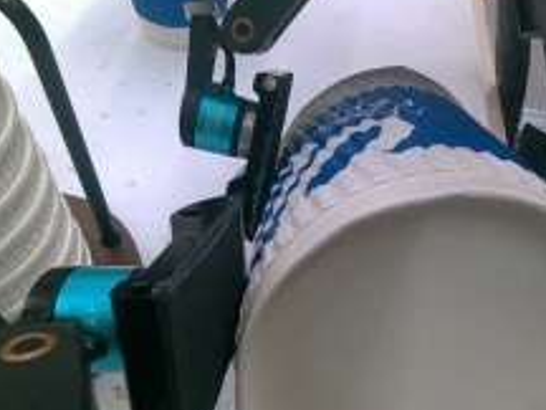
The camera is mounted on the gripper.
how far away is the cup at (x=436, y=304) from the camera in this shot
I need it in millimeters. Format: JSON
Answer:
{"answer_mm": 71}
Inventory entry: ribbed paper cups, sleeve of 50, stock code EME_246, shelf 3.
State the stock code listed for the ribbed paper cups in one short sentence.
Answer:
The stock code is EME_246.
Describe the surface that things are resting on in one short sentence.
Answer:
Things are resting on a white surface with a few small dark specks.
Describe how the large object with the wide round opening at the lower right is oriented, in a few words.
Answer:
Tipped, with its opening facing the camera
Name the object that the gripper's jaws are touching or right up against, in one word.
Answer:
Cup
